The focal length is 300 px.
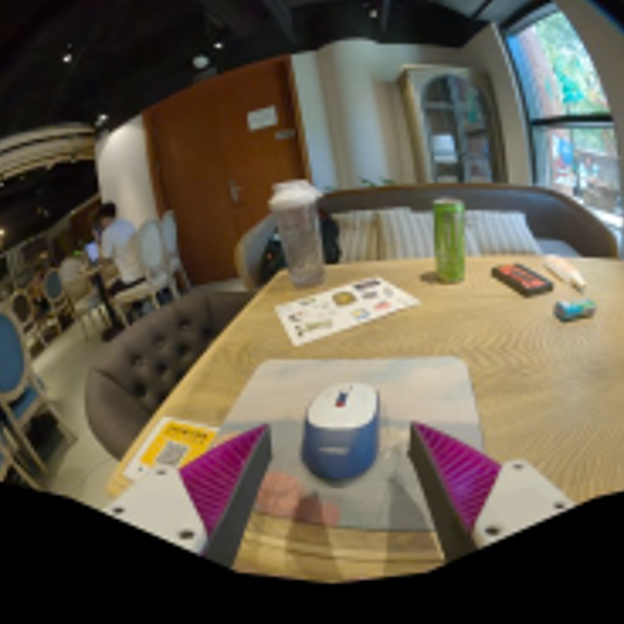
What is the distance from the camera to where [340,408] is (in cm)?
24.1

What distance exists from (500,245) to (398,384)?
1122 mm

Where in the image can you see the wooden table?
(598, 361)

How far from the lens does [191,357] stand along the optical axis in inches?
31.16

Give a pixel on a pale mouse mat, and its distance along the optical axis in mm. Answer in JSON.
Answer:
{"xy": [388, 381], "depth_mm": 315}

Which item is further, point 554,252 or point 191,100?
point 191,100

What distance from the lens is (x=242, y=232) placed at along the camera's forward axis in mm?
3233

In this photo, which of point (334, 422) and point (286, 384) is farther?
point (286, 384)

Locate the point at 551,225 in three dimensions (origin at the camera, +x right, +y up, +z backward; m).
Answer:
(1.284, 0.480, -1.160)

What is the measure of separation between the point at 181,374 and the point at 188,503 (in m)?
0.75

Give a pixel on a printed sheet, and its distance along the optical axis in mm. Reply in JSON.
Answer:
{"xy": [344, 310], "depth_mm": 495}

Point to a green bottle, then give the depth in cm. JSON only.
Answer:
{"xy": [449, 239], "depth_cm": 47.9}

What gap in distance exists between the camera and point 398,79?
2.16 meters

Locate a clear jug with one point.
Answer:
(296,228)

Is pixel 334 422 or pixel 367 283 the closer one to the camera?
pixel 334 422

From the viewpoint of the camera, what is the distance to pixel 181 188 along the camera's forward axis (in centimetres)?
307.9

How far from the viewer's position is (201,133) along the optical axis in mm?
2785

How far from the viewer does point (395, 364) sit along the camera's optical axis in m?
0.34

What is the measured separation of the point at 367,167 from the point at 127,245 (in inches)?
92.03

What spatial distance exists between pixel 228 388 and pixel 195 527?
30.7cm

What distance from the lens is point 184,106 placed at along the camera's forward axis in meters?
2.64

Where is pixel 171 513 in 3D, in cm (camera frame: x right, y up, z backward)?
(-4.6, -6.4, -6.9)
